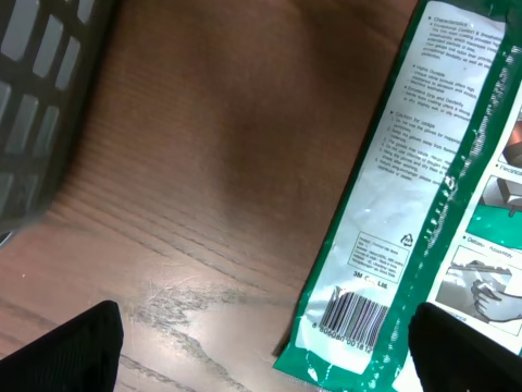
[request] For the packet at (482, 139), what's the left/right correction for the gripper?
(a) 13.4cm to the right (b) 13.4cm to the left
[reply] a
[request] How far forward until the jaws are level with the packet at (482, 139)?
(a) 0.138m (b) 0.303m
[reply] a
